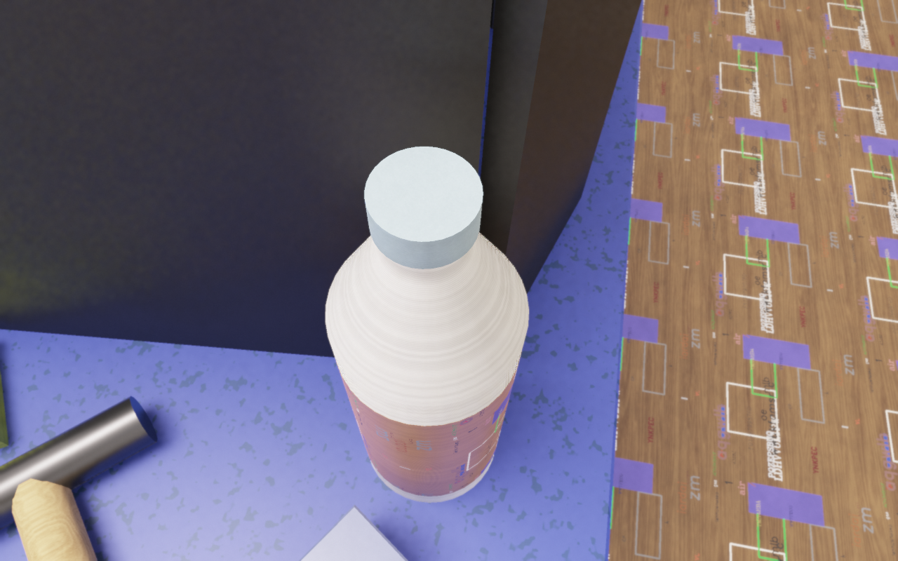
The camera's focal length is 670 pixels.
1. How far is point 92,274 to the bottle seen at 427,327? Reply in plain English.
About 199 mm, straight-line.
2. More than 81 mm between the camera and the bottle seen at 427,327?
yes
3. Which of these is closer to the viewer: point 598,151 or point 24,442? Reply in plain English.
Should be point 24,442.
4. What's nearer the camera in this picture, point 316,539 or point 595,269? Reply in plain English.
The nearer one is point 316,539.
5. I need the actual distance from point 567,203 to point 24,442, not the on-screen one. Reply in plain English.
About 316 mm, straight-line.
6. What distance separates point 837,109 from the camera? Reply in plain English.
Maybe 1500 mm.
